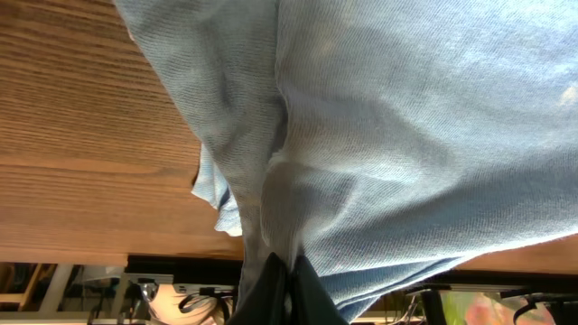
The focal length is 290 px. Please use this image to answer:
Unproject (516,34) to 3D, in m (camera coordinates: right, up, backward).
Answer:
(0.078, 0.045, -0.100)

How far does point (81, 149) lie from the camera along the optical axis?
153 mm

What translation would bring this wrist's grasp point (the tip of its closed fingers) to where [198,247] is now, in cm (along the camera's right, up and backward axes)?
(-9.4, -5.3, -20.7)

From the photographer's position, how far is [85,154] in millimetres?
157

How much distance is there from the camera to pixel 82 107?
126mm

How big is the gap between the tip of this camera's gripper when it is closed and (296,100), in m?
0.060

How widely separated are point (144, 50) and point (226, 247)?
0.793 ft

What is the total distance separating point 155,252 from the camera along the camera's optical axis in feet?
1.034

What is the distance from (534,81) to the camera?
116 millimetres

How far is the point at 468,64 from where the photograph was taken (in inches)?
4.31

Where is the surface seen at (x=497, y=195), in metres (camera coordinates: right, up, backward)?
(0.107, -0.017, -0.151)

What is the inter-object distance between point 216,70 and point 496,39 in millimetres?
100

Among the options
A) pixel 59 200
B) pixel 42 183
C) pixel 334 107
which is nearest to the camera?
pixel 334 107

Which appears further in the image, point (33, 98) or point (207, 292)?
point (207, 292)

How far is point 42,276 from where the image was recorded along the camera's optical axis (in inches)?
83.85

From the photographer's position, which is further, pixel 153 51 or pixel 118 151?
pixel 118 151

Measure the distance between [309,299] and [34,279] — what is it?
2.850 meters

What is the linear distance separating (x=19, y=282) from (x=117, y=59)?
2.876 m

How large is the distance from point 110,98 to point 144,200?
103mm

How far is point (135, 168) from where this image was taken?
6.65 inches

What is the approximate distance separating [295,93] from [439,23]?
0.054m

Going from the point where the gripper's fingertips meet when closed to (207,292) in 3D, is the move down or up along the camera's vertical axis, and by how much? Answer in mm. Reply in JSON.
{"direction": "down", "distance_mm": 116}

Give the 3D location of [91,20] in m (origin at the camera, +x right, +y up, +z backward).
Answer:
(-0.063, 0.046, -0.093)

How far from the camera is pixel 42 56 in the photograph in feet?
0.341

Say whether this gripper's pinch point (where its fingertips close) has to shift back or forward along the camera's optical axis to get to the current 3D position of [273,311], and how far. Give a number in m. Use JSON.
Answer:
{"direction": "back", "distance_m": 0.036}

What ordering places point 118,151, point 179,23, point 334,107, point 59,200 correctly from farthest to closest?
point 59,200
point 118,151
point 334,107
point 179,23
